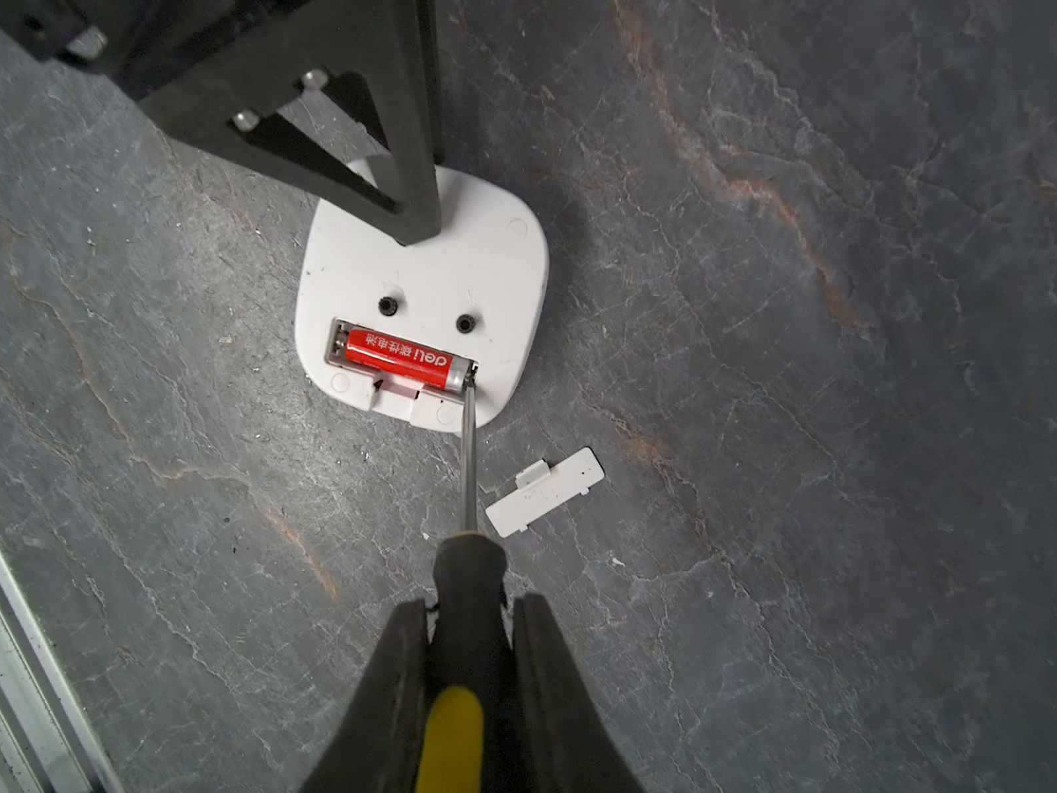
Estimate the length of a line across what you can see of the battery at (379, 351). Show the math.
Physical size ≈ 5.3 cm
Edges: (333, 338), (465, 377)
Size in pixels = sqrt((465 - 333)^2 + (377 - 338)^2) = 138 px
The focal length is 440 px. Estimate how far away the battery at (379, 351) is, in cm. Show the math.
Distance = focal length * physical size / size in pixels = 440 * 5.3 / 138 = 16.9 cm
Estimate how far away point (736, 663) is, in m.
0.231
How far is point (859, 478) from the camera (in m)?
0.212
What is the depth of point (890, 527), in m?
0.216
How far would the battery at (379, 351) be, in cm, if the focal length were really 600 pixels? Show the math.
Distance = focal length * physical size / size in pixels = 600 * 5.3 / 138 = 23.0 cm
